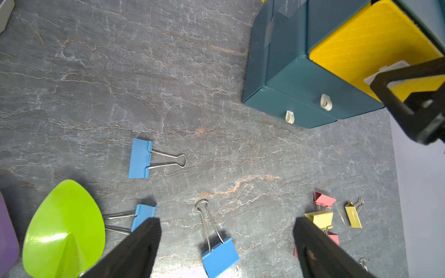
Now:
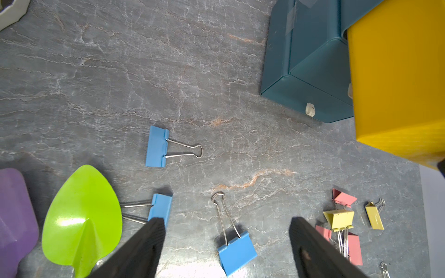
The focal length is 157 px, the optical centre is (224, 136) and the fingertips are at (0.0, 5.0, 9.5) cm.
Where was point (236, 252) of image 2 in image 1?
[219, 257]
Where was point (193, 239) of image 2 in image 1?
[177, 247]
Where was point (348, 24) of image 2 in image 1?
[313, 44]
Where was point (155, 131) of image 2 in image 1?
[138, 143]
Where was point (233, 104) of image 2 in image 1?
[216, 113]
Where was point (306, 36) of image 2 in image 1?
[280, 51]
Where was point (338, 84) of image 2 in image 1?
[312, 95]
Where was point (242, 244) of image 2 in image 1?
[225, 249]
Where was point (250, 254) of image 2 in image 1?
[232, 258]
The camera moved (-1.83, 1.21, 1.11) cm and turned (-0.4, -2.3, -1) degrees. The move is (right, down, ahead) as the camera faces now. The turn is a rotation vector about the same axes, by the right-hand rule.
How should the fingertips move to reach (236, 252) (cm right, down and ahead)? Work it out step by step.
Same point in image 1: (219, 257)
Lens distortion: small
Without the rotation = (219, 257) rotated by (0.4, 2.3, 1) degrees = (223, 255)
Parallax in x = 223 − 236 = -13 px
Pixels from centre = 223 − 224 = -1 px
Depth = (focal length × move right − pixels from centre × move ahead) / parallax = (157 × (-1.83) − (-1) × 1.11) / (-13) = (-287.31 − (-1.11)) / (-13) = -286.2 / (-13) = 22.0 cm
Right of the camera ≈ 1.7 cm
Down from the camera ≈ 15.2 cm
Offset = (right, down, depth) − fingertips = (1.7, 15.2, 22.0) − (0.0, 5.0, 9.5) = (1.7, 10.2, 12.5) cm
Between the fingers? no
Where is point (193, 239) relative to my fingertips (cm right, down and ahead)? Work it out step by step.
Same point in image 1: (177, 247)
Lens distortion: small, but non-square pixels can throw off triangulation
Depth by eye ≈ 22.4 cm
Right of the camera ≈ -4.4 cm
Down from the camera ≈ 13.8 cm
Offset = (right, down, depth) − fingertips = (-4.4, 13.8, 22.4) − (0.0, 5.0, 9.5) = (-4.4, 8.8, 12.9) cm
Between the fingers? no
